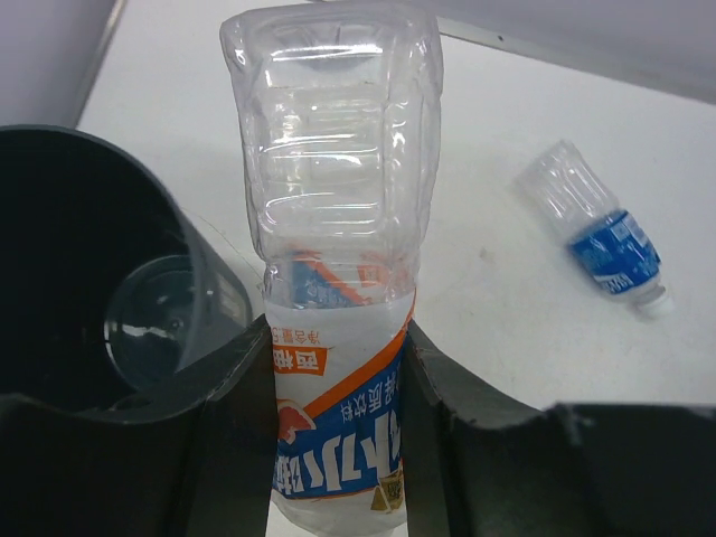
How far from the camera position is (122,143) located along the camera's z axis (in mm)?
491

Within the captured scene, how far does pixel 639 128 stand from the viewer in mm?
522

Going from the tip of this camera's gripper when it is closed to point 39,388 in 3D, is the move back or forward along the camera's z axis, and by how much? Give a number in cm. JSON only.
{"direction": "forward", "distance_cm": 18.2}

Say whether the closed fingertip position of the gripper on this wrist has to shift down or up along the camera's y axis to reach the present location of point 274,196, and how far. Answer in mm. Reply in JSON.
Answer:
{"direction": "up", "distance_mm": 39}

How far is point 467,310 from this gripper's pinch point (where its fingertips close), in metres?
0.35

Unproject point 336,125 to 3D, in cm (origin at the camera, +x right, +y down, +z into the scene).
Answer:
(-0.6, -4.2, 12.5)

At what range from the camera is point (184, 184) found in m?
0.49

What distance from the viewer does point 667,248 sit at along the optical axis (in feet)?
1.63

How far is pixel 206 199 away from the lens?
48.4 cm

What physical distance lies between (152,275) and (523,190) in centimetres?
41.5

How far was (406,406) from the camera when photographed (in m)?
0.09

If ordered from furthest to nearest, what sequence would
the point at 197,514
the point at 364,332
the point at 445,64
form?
the point at 445,64 → the point at 364,332 → the point at 197,514

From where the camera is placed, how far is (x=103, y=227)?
357mm

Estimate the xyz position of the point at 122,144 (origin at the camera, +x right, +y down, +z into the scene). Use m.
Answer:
(-0.263, -0.145, 0.491)

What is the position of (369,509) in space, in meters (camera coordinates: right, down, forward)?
(0.004, 0.071, 0.132)

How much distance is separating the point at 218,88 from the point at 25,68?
0.19 metres

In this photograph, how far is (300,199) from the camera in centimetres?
12.3

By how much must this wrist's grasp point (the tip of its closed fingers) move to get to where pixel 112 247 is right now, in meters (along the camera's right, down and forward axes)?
(-0.215, -0.040, 0.245)

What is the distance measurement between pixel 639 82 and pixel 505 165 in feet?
0.68

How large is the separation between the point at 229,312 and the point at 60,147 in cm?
14.2

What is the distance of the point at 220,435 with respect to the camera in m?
0.07

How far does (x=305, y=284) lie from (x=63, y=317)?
0.35 meters

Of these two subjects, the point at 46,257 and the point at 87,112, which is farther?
the point at 87,112

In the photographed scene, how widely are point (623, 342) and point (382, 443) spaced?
0.45 meters

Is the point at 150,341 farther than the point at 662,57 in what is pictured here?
No

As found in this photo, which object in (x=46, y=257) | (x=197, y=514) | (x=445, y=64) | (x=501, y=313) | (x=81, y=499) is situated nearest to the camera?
(x=81, y=499)

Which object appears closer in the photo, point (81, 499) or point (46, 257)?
point (81, 499)
